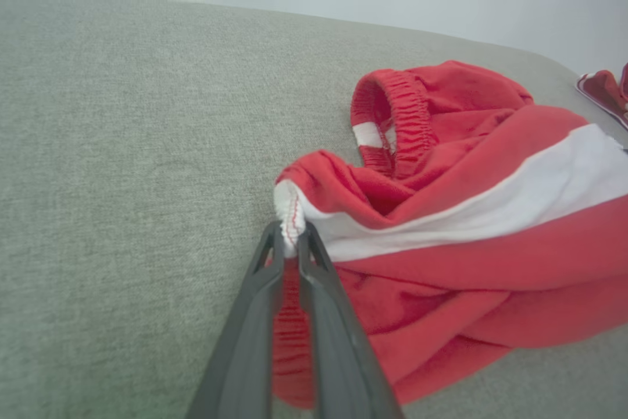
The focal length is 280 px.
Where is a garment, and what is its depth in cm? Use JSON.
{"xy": [484, 227], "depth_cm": 10.8}
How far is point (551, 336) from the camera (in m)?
0.12
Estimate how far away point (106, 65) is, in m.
0.16
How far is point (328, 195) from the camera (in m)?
0.10
